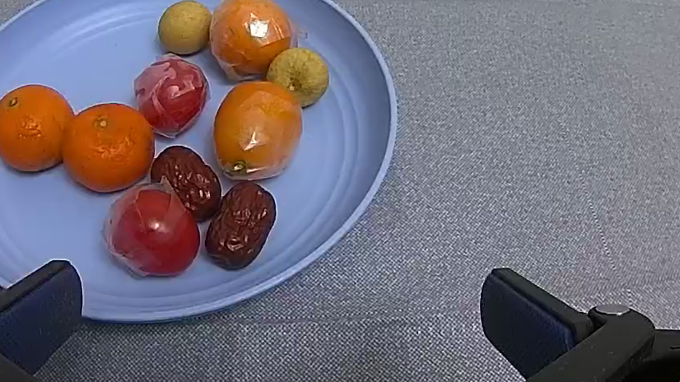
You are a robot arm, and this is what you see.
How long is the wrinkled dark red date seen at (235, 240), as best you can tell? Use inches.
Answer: about 1.3 in
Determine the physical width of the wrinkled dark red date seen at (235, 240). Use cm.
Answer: about 2.0 cm
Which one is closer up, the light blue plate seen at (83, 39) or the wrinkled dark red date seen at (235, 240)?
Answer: the wrinkled dark red date
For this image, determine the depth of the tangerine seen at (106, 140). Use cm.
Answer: about 23.5 cm
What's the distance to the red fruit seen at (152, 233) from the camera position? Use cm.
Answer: about 21.1 cm
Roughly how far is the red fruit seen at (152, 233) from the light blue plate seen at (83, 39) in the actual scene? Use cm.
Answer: about 14.2 cm
